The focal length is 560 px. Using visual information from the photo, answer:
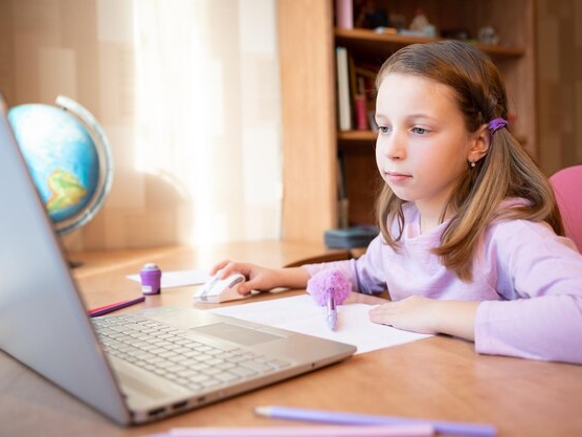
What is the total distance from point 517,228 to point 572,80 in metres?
2.35

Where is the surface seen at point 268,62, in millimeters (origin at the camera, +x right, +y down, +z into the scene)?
(-83, -575, 2073)

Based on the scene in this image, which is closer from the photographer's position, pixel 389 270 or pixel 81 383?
pixel 81 383

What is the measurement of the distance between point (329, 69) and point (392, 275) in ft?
3.04

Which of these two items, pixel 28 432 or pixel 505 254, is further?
pixel 505 254

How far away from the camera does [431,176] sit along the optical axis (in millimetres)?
902

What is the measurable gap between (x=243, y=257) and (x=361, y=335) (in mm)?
871

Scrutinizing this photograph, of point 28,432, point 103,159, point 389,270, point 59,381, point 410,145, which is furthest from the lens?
point 103,159

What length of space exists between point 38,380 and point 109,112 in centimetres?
142

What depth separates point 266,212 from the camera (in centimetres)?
210

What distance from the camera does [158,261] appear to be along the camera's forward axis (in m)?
1.58

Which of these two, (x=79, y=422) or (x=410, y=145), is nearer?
(x=79, y=422)

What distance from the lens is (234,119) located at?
2.03 metres

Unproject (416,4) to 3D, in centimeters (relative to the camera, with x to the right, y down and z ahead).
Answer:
(51, -88, 230)

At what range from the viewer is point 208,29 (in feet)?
6.46

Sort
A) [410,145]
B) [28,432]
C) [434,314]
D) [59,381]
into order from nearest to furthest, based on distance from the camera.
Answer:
[28,432]
[59,381]
[434,314]
[410,145]

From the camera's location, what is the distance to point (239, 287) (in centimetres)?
101

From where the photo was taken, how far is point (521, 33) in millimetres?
2143

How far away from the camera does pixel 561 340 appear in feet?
1.97

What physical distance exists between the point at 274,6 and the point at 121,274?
1.21m

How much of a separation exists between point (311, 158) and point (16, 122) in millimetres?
894

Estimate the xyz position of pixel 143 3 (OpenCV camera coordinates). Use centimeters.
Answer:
(-49, -71, 188)

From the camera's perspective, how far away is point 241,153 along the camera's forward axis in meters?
2.05
